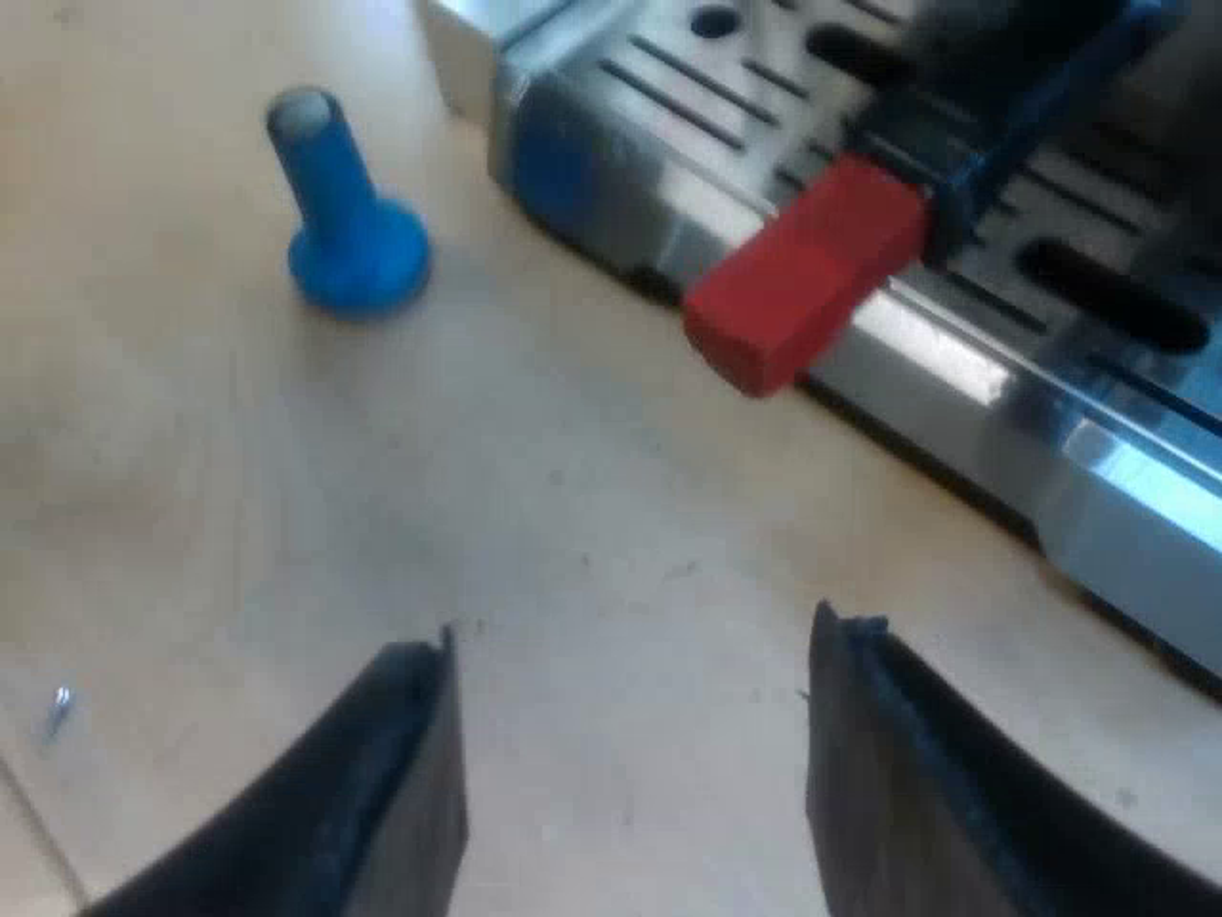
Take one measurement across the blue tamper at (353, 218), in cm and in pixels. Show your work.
True size ≈ 7.5 cm
Endpoints: (332, 95), (370, 317)
Apparent size = √((370 - 332)² + (317 - 95)²) = 225 px
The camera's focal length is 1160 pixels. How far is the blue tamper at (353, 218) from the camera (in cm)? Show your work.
Depth = focal length · true size / apparent size = 1160 · 7.5 / 225 = 38.7 cm
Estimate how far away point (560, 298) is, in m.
0.409
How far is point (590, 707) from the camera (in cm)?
32.5
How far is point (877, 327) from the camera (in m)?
0.336
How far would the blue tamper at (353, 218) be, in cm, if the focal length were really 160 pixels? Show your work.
Depth = focal length · true size / apparent size = 160 · 7.5 / 225 = 5.3 cm
